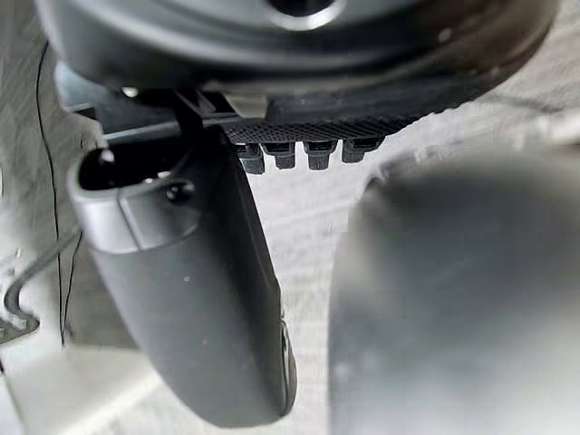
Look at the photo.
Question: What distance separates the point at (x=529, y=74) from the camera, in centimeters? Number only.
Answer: 44.5

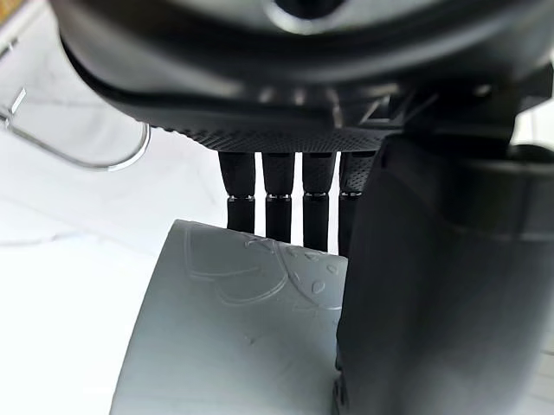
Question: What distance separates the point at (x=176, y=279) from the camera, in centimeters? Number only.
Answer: 7.9

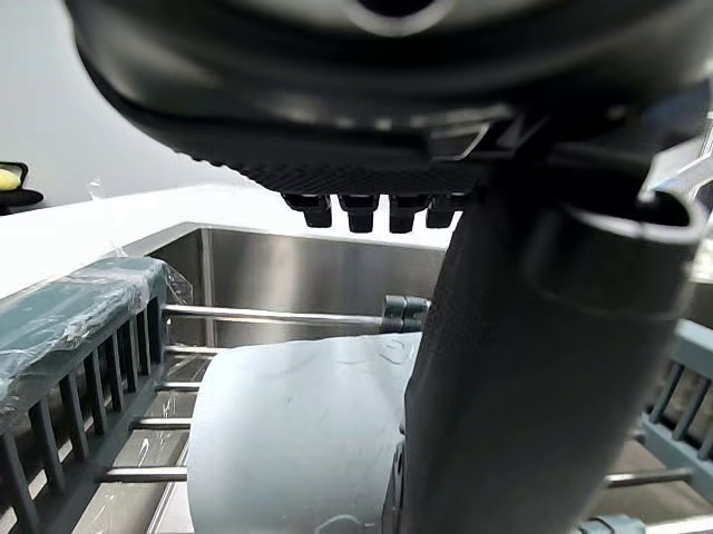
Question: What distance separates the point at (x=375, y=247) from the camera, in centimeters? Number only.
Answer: 38.3

